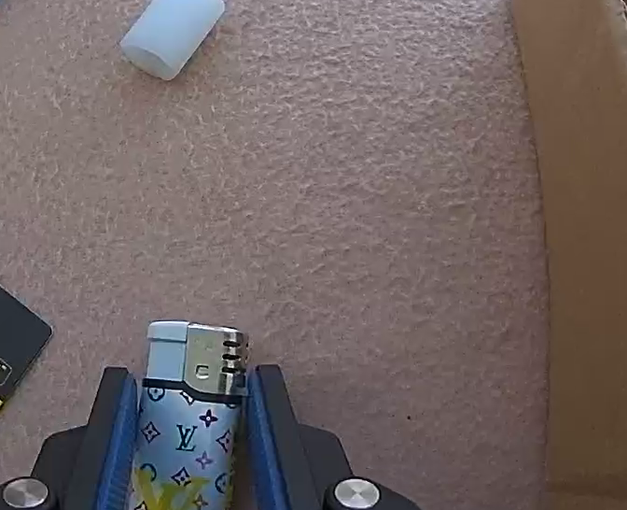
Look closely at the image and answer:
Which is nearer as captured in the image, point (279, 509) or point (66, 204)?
point (279, 509)

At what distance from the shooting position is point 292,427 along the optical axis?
3.81 inches

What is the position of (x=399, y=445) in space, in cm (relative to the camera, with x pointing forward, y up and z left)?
(12.8, -4.3, -2.1)

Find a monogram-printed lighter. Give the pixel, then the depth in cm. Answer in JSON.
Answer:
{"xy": [178, 494], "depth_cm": 10.8}

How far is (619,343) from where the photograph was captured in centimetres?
9.0

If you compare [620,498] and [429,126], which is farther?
[429,126]

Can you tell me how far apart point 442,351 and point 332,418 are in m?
0.03

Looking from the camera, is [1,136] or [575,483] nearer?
[575,483]

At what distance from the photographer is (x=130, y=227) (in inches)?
5.71

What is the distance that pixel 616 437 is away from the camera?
0.09 m

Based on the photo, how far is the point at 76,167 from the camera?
0.495 feet

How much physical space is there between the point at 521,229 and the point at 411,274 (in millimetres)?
33

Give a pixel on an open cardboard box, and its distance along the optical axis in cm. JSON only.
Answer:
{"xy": [598, 186], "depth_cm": 10.3}

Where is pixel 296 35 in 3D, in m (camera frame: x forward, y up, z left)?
(0.164, 0.065, 0.003)

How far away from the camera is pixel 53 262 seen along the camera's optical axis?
0.14m

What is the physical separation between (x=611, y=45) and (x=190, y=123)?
0.362ft

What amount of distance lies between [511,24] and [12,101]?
0.16 meters

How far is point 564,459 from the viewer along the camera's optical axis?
0.366 ft

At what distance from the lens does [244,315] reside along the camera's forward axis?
138 millimetres
